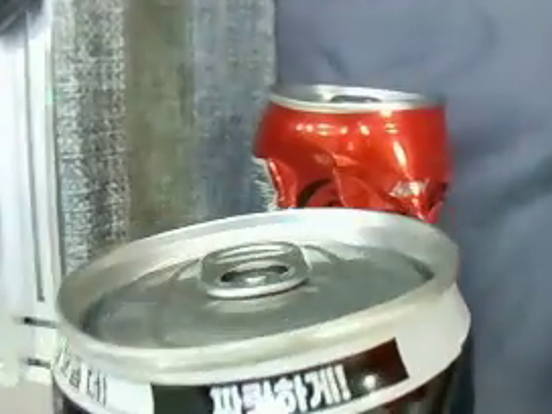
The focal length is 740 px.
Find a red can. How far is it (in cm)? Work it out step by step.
Pixel: (333, 147)
Endpoints: (257, 139), (448, 160)
Apparent span = √((448 − 257)² + (160 − 139)²) = 192 px
Physical span ≈ 5.1 cm
Distance = focal length × physical span ÷ apparent span = 740 × 5.1 ÷ 192 = 19.7 cm
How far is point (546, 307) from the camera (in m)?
0.228
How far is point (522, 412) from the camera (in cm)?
24.0
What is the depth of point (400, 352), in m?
0.093
